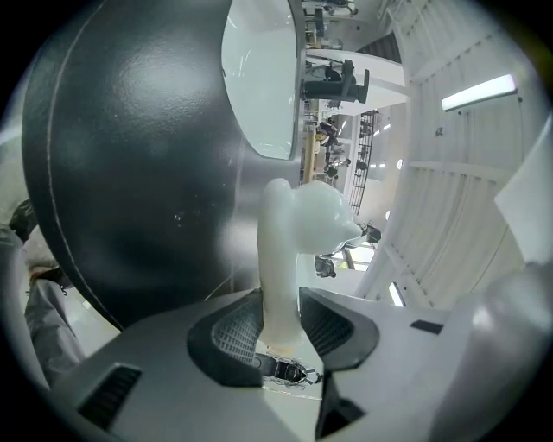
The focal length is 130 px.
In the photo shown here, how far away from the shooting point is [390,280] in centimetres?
223.8

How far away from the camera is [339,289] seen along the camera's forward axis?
12.008ft

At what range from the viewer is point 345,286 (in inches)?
147.31

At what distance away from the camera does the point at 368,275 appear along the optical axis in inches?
118.69

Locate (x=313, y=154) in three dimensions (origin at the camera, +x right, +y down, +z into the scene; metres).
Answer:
(0.417, -0.822, 1.413)

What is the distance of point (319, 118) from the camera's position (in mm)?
1973

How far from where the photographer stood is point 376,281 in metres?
2.85

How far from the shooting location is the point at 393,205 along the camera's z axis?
2278 mm

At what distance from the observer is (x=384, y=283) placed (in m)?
2.45

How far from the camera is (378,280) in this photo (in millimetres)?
2726
